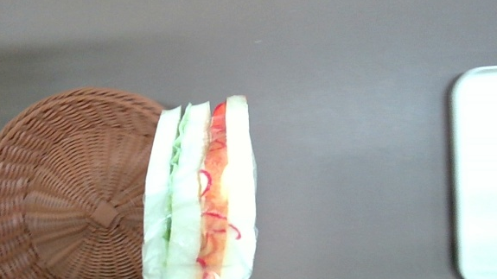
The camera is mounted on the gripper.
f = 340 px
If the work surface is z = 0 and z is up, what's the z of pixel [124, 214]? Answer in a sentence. It's 1.7 centimeters up.
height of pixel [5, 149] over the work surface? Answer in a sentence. Its height is 5.0 centimeters.
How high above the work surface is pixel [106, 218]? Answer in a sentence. It's 1.6 centimeters up.
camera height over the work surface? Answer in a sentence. It's 42.0 centimeters up.
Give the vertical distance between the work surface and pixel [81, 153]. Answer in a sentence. Its height is 1.6 centimeters.
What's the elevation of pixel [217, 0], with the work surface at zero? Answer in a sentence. Its height is 0.0 centimeters.
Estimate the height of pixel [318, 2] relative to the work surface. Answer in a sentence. Its height is 0.0 centimeters.
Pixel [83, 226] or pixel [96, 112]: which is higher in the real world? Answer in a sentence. It's pixel [96, 112].
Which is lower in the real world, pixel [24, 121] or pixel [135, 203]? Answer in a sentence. Pixel [135, 203] is lower.
